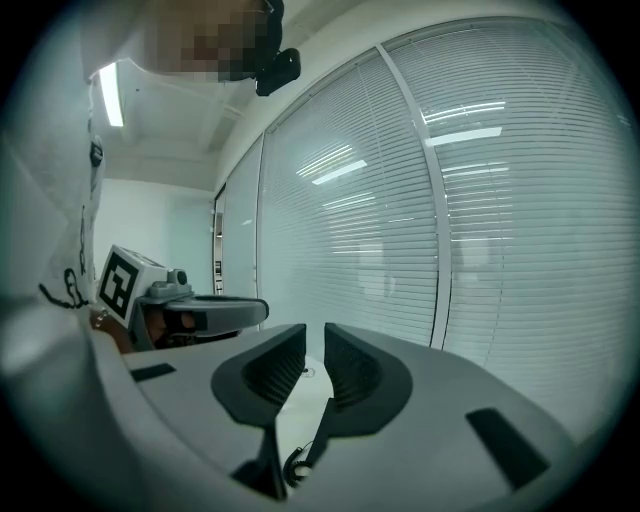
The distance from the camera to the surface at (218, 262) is 243.9cm.
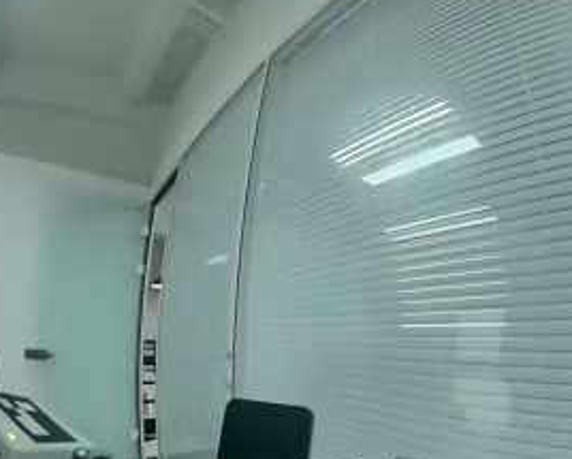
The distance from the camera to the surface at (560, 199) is 36.0cm.
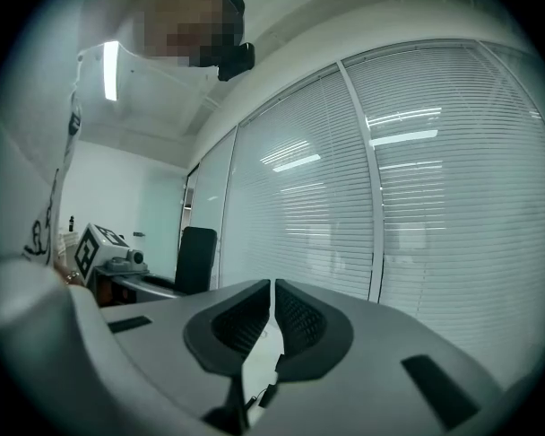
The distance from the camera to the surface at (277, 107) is 89.1cm.
